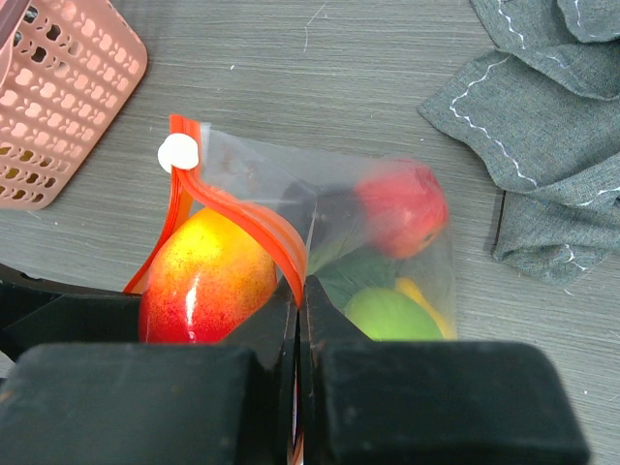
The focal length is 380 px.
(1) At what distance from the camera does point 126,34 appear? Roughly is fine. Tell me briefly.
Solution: Point 126,34 sits 38 cm from the camera.
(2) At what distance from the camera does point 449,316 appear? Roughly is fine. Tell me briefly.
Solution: Point 449,316 sits 33 cm from the camera.
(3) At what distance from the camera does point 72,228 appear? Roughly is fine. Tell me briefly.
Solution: Point 72,228 sits 43 cm from the camera.
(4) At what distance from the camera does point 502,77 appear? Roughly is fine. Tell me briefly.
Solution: Point 502,77 sits 34 cm from the camera.
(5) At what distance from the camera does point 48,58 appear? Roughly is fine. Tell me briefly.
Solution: Point 48,58 sits 32 cm from the camera.
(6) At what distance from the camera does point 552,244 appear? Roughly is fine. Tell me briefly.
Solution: Point 552,244 sits 29 cm from the camera.
